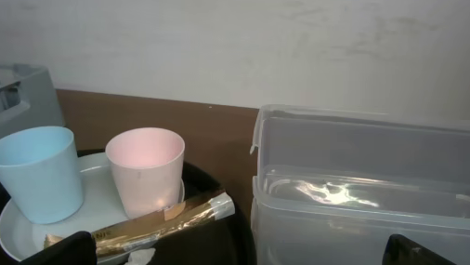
- the pink cup width (real) (cm): 6.8
